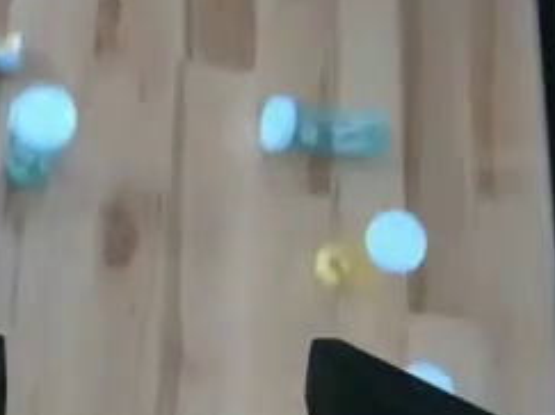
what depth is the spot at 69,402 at 0.321 m, roughly.
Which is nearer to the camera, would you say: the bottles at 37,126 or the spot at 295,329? The closer one is the bottles at 37,126.
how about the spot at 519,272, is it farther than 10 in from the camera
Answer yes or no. Yes.
